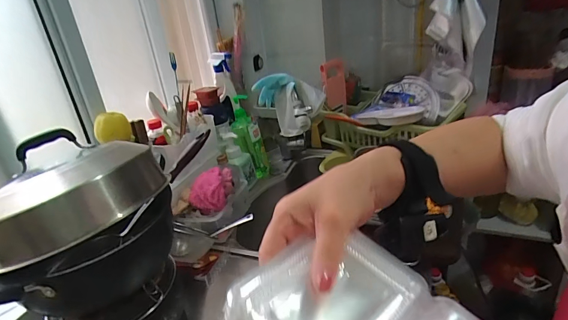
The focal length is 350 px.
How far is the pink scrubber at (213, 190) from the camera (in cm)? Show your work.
Endpoints: (211, 167), (211, 214)
Real span ≈ 11.7 cm
Span in the image = 214 − 167 = 47 px
Depth = focal length × real span / span in the image = 350 × 11.7 / 47 = 87.1 cm
